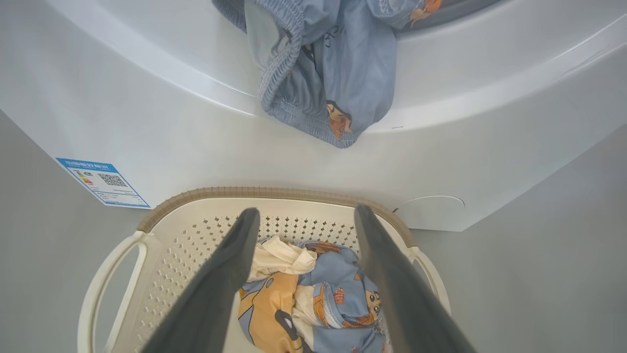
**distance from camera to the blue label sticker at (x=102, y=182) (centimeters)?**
The depth is 29.4 cm.

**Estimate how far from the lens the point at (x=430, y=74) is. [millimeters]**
Looks like 185 mm.

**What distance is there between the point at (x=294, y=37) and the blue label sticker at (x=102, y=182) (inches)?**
Close to 12.6 in.

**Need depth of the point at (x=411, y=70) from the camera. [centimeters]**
About 18.4 cm from the camera.

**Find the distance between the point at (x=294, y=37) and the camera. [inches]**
4.8 in, roughly.

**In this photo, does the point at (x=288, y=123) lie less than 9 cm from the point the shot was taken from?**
no

